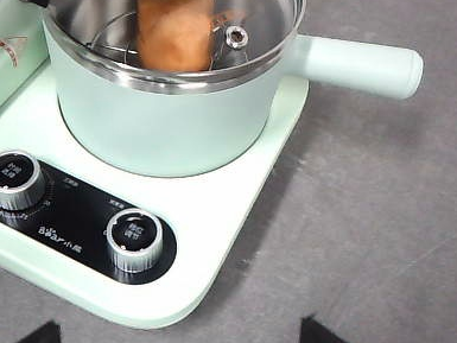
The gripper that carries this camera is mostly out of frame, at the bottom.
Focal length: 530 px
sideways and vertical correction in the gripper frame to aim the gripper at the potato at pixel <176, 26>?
Left 2 millimeters, then up 58 millimeters

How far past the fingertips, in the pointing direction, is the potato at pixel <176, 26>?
232 millimeters

